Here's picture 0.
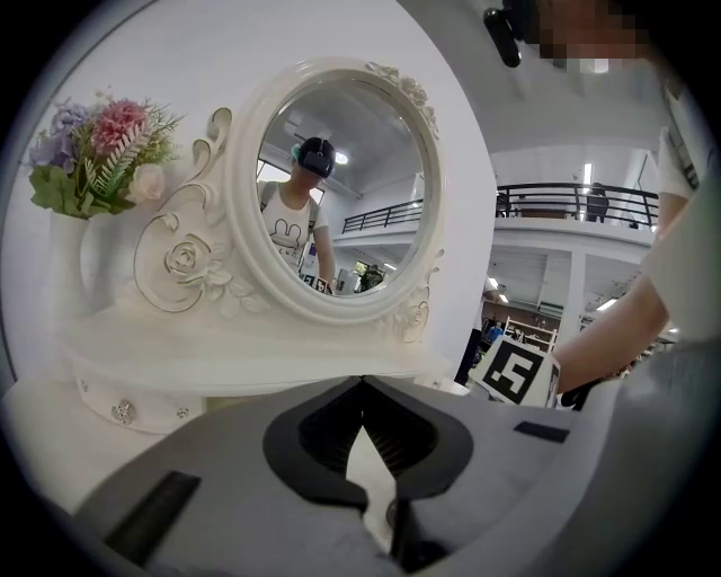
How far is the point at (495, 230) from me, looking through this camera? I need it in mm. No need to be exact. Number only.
2438
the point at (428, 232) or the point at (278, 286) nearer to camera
point at (278, 286)
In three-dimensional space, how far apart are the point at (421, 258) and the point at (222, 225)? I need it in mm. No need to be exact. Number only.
445
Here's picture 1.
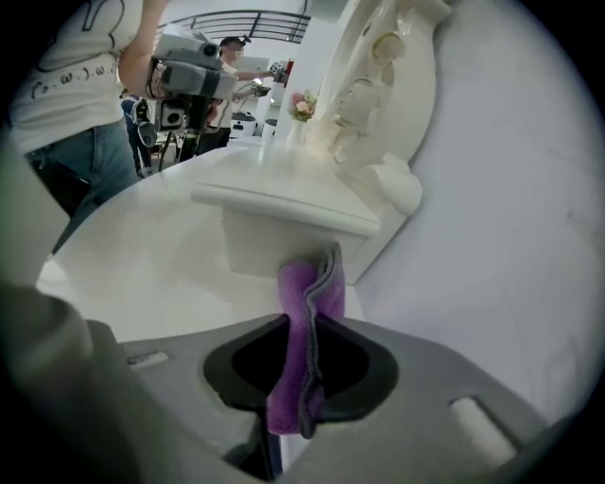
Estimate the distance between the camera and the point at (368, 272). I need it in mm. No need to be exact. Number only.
167
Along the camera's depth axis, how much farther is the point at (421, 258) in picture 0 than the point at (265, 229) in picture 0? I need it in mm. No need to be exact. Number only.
229
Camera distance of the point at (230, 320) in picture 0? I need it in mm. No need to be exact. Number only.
223
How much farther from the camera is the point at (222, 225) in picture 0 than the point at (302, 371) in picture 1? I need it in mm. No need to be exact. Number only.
108
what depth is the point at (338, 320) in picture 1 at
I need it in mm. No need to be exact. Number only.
88
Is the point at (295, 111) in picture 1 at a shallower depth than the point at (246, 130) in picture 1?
Yes
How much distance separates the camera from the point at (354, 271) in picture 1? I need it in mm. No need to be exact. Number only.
167
